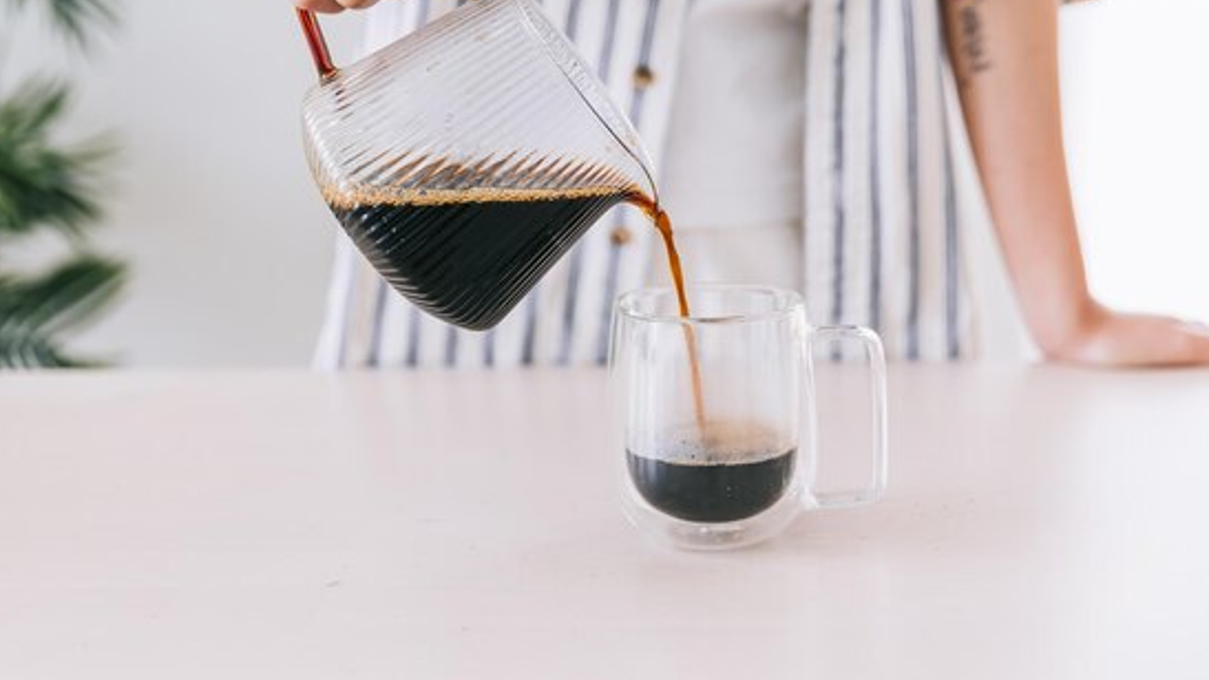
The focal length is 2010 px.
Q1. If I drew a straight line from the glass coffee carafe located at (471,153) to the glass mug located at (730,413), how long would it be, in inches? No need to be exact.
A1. Straight line: 6 in.

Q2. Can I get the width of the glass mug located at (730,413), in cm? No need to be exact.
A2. Close to 11 cm.

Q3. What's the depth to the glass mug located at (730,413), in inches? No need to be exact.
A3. 31 in, roughly.

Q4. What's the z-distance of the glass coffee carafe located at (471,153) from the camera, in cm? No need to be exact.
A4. It's 75 cm away.

